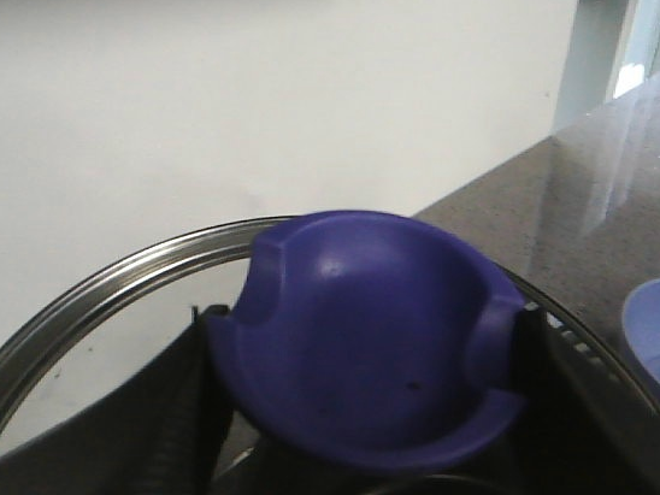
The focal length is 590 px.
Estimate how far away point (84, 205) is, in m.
0.33
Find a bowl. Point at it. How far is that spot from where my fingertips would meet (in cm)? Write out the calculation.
Where the fingertips would meet: pixel (373, 350), depth ≈ 11.6 cm
Bowl: pixel (363, 345), depth ≈ 11.4 cm
Ahead = object depth - fingertip depth = 11.4 - 11.6 = -0.2 cm
Right of the fingertips ≈ -0.2 cm
Down from the fingertips ≈ -0.2 cm
Total distance = √(ahead² + right² + down²) = √((-0.2)² + (-0.2)² + (-0.2)²) = 0.3 cm
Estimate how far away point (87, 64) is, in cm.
30.4
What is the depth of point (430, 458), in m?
0.09
